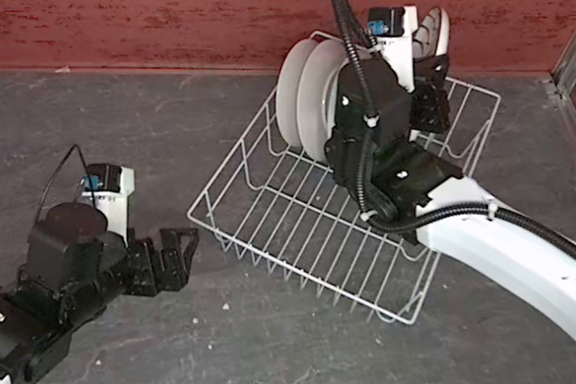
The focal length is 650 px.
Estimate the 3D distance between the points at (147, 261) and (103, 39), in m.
0.645
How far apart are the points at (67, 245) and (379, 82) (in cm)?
32.2
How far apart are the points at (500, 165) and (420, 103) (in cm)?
49.3
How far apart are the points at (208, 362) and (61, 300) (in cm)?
36.4
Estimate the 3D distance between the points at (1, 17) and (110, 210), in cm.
62.9
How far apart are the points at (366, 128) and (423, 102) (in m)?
0.139
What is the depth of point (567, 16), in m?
1.194
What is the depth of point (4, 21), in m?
1.199
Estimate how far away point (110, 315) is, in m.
0.936
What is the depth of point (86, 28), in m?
1.204
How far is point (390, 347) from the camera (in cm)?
90.9
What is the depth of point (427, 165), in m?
0.632
